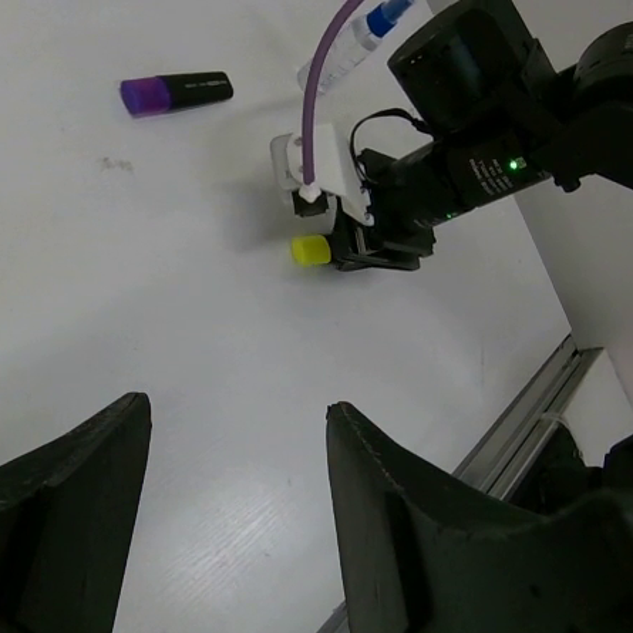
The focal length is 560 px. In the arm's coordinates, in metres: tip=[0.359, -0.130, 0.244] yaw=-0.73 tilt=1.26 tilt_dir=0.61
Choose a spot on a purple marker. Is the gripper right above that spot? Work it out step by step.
Purple marker: at (151, 96)
Where the gripper would land: (25, 468)
Gap right in the picture ≈ 0.049 m
Gap up in the picture ≈ 0.279 m
Picture right, in the arm's axes = (cos(yaw), sin(yaw)) = (cos(-0.73), sin(-0.73)) = (0.745, -0.667)
Picture up, in the arm's axes = (-sin(yaw), cos(yaw)) = (0.667, 0.745)
Move = gap right × picture right + gap up × picture up = 0.049 × (0.745, -0.667) + 0.279 × (0.667, 0.745) = (0.223, 0.175) m
Target = tip + move = (0.359, -0.130) + (0.223, 0.175) = (0.582, 0.045) m
Length of the move = √(0.223² + 0.175²) = 0.283 m
Lined up (within 0.02 m)? 0.283 ≥ 0.02, so no
